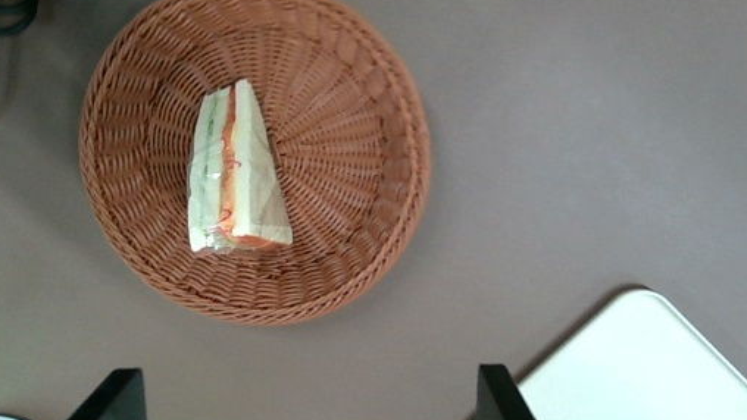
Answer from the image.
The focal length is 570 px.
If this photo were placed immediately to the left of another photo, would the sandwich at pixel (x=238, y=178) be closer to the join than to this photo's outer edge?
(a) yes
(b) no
(b) no

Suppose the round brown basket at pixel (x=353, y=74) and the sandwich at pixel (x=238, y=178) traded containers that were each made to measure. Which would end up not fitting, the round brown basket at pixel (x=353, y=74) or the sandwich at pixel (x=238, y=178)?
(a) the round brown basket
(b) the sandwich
(a) the round brown basket

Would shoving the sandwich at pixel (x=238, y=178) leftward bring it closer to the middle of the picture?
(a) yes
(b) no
(b) no

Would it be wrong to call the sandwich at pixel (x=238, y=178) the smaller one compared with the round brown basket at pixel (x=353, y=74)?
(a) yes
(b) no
(b) no

